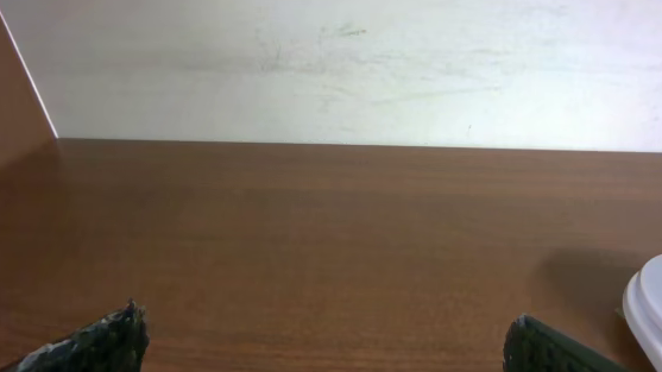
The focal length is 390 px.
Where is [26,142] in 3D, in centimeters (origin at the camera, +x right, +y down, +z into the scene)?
(-49.4, -7.1, 62.4)

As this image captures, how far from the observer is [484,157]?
1.910 ft

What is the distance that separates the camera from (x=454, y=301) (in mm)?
330

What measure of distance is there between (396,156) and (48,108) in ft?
1.958

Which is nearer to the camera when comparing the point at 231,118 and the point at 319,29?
the point at 319,29

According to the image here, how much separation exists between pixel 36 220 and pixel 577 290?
0.579 m

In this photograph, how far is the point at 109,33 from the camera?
0.591 meters

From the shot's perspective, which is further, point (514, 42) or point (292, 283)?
point (514, 42)

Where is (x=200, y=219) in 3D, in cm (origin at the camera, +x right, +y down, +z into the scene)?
(-15.1, 3.9, 44.7)

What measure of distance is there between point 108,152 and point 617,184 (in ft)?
2.456

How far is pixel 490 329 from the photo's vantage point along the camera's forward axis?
0.302 meters

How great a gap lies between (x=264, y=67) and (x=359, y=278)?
37.7 centimetres

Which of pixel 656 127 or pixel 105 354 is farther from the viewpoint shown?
pixel 656 127

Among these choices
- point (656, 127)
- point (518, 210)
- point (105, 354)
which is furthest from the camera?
point (656, 127)

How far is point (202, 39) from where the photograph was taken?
58.1 cm

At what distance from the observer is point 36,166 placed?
578mm

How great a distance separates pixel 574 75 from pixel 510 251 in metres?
0.321

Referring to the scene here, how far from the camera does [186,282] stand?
355 mm

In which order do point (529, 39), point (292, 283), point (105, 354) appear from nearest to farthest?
point (105, 354), point (292, 283), point (529, 39)

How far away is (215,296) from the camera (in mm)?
339

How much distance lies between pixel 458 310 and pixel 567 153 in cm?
40.3

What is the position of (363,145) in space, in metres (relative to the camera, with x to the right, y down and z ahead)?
(0.052, -0.065, 0.631)

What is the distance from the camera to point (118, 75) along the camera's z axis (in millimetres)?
622
